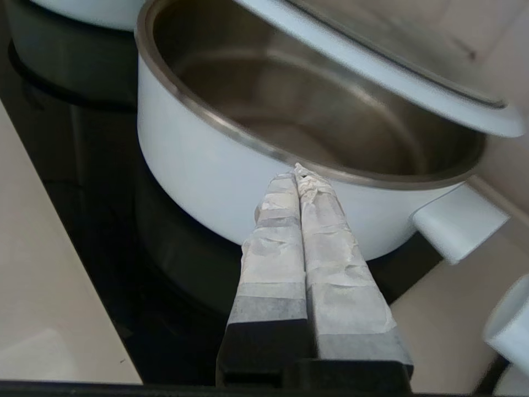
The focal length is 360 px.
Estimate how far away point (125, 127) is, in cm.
34.9
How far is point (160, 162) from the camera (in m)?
0.28
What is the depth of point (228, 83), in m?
0.42
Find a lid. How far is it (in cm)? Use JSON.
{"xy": [390, 33], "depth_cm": 40.0}
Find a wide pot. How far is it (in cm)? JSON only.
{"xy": [253, 106], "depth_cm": 42.1}
